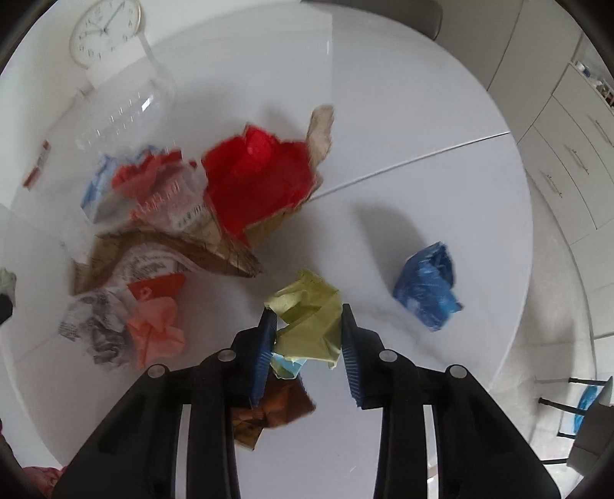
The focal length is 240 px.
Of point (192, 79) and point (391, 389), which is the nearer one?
point (391, 389)

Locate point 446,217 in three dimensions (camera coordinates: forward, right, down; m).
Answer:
(0.157, 0.107, -0.027)

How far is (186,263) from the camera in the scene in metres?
0.113

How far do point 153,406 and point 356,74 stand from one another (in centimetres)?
33.5

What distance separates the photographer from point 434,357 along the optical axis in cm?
12.5

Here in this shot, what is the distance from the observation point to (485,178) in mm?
169

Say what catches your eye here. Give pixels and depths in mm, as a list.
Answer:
- white table [403,115]: 196 mm
- olive-yellow crumpled paper [311,323]: 107 mm
- light blue scrap [286,365]: 111 mm
- brown wrapper [274,415]: 105 mm
- blue bag [428,286]: 114 mm

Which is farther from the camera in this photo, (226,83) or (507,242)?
(226,83)

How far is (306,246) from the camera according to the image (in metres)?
0.155

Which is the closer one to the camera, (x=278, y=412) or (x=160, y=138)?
(x=278, y=412)

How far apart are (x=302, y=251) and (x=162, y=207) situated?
90 mm

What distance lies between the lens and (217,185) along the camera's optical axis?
0.117 meters

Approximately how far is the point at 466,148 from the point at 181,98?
345 millimetres

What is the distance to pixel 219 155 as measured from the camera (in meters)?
0.116

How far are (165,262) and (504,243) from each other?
0.798 feet

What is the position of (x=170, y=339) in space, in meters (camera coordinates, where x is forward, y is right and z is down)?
(0.125, -0.086, 0.055)

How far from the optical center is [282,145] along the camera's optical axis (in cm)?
12.4

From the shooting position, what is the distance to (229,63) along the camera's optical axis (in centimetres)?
25.7
